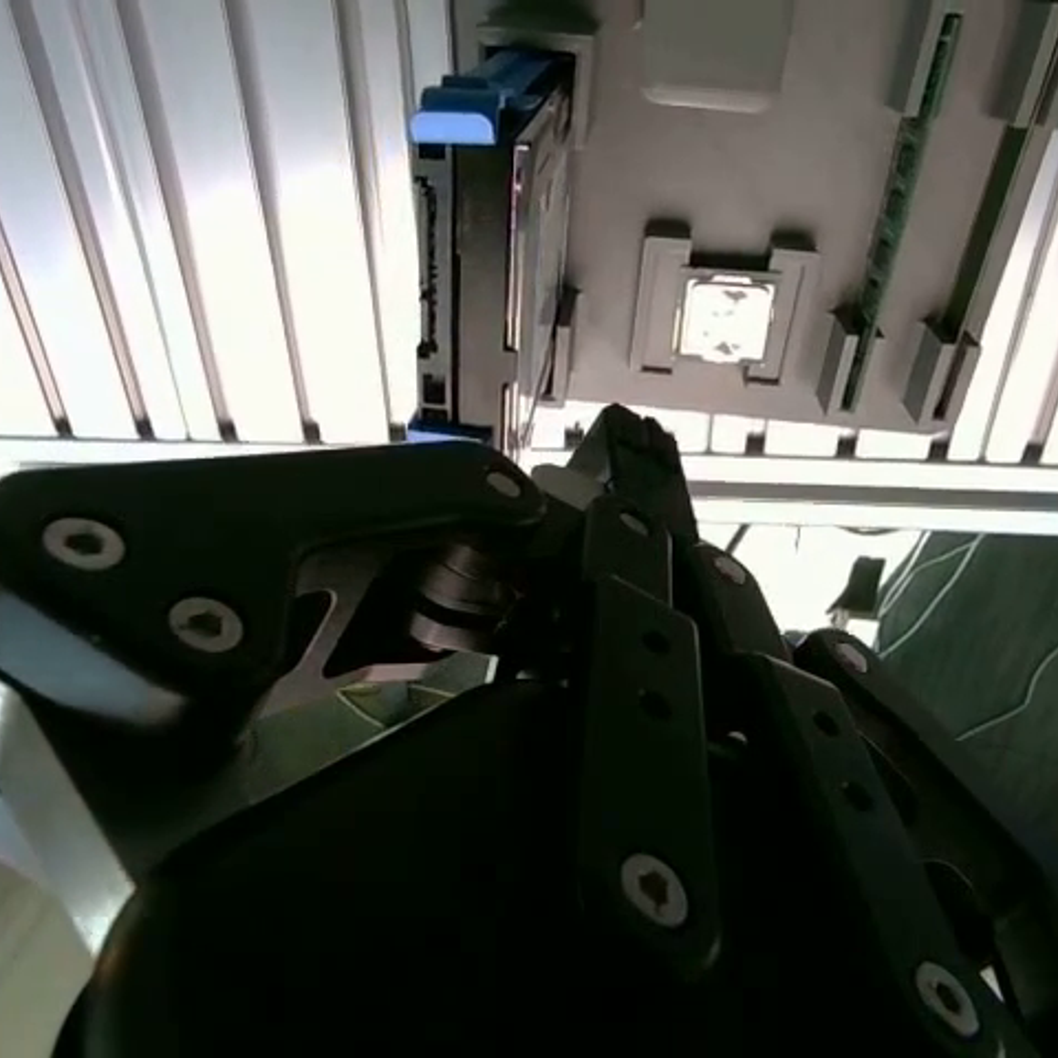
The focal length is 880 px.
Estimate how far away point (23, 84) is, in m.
0.324
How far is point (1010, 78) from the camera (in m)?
0.285
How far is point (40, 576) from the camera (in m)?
0.071
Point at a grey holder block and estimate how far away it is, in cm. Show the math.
Pixel: (942, 373)
Opposite edges: (924, 430), (950, 341)
Size in pixels = √((950 - 924)² + (430 - 341)²) = 93 px
Real size ≈ 3.6 cm
Distance from the camera = focal length · real size / size in pixels = 880 · 3.6 / 93 = 34.1 cm
